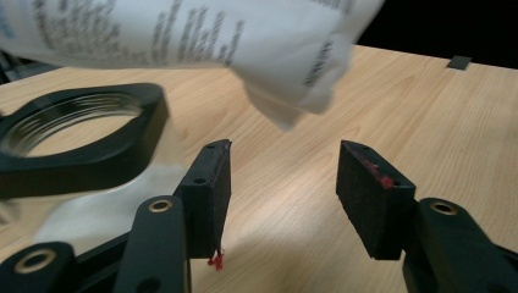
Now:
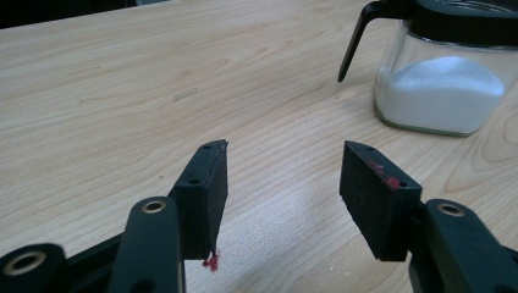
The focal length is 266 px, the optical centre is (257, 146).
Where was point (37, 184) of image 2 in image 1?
out of view
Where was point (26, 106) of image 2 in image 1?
out of view
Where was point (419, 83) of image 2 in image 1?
[47, 231]
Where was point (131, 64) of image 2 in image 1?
out of view
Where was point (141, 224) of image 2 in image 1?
on the gripper
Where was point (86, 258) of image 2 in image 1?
on the gripper
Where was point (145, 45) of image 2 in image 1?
out of view
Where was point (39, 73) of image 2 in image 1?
out of view
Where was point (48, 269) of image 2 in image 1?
on the gripper
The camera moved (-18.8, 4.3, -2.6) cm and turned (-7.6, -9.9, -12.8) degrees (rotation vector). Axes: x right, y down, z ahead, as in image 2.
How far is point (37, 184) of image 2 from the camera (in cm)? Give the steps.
Match in image 1: out of view, so can't triangulate
Depth: about 16.0 cm
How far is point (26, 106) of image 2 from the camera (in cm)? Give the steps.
Match in image 1: out of view, so can't triangulate
Depth: about 21.8 cm
